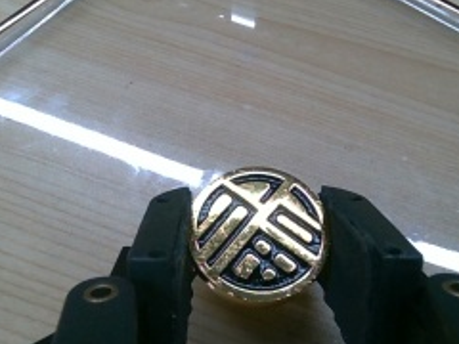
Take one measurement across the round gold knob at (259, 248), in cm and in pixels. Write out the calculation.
Real size ~ 3.0 cm
Opposite edges: (259, 169), (259, 302)
Size in the image = 302 - 169 = 133 px
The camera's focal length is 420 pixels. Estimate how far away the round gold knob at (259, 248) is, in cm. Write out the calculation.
Distance from the camera = focal length * real size / size in the image = 420 * 3.0 / 133 = 9.5 cm
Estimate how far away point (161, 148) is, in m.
0.139
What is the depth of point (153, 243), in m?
0.078
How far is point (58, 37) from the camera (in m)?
0.159
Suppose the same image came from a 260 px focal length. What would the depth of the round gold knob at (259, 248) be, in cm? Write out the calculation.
Distance from the camera = focal length * real size / size in the image = 260 * 3.0 / 133 = 5.9 cm
